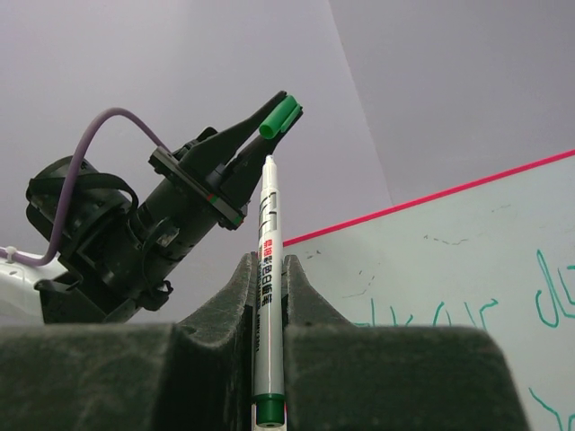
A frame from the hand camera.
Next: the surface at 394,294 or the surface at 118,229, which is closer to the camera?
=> the surface at 118,229
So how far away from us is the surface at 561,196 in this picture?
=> approximately 0.346 m
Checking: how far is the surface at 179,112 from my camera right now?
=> approximately 0.731 m
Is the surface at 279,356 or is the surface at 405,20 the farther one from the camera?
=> the surface at 405,20
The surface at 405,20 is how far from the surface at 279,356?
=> approximately 0.760 m
